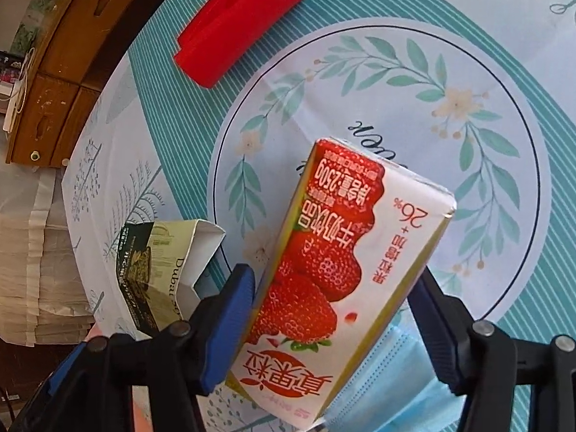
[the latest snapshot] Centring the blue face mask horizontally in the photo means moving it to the left.
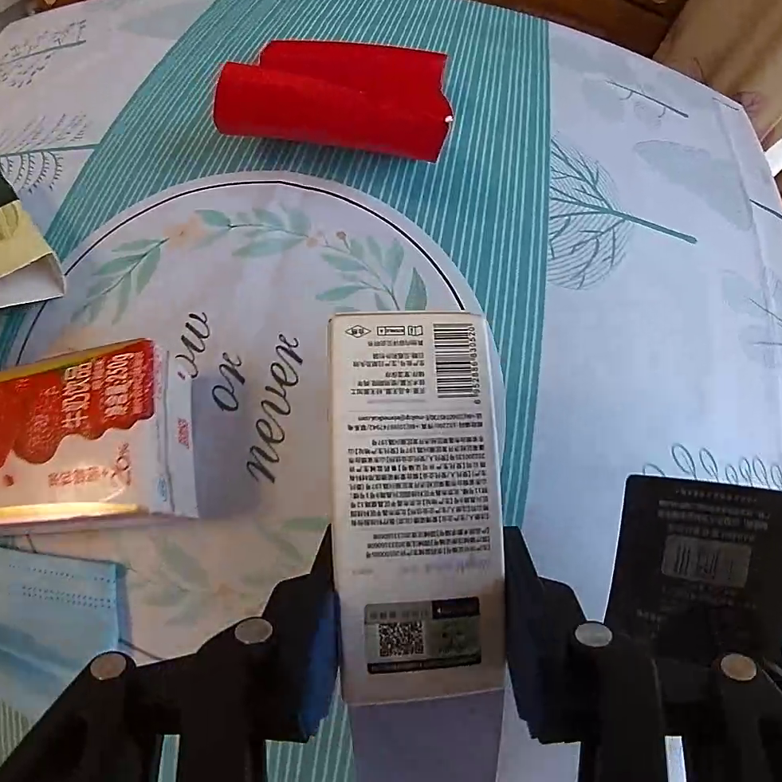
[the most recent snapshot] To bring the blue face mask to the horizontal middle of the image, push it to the right.
